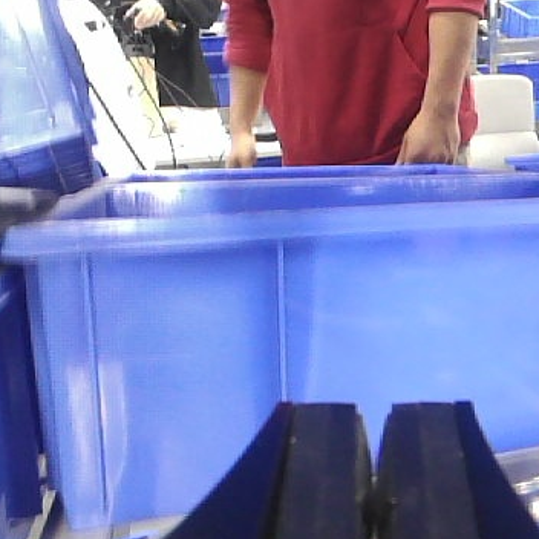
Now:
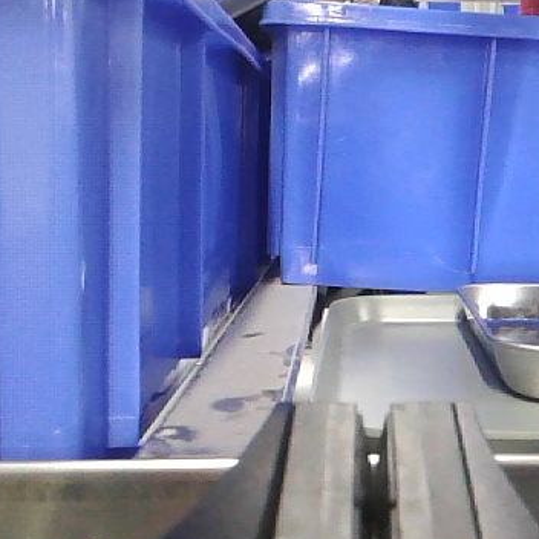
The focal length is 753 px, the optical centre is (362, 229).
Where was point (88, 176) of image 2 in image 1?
out of view
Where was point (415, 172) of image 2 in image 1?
[211, 388]
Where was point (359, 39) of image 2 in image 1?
[127, 259]
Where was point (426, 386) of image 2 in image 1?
out of view
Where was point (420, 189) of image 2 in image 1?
[218, 404]
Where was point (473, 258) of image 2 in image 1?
hidden
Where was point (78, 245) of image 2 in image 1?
out of view
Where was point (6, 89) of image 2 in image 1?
out of view
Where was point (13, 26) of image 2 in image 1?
out of view
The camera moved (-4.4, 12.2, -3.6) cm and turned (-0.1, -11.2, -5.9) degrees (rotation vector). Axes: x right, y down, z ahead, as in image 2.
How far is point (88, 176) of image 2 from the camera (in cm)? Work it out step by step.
In image 1: out of view, so can't triangulate
Estimated depth ≈ 22.2 cm
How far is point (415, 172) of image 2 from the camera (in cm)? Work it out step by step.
In image 1: (211, 388)
Lens distortion: small
Corrected for the turn = (211, 388) rotated by (0.1, 11.2, 5.9) degrees = (345, 375)
Disparity in y = 375 - 172 = 203 px
Pixels from centre = 375 - 229 = 146 px
Depth = (focal length * move down - pixels from centre * move ahead) / disparity = (753 * 12.2 - 146 * (-3.6)) / 203 = (9186.6 - (-525.6)) / 203 = 9712.2 / 203 = 47.8 cm
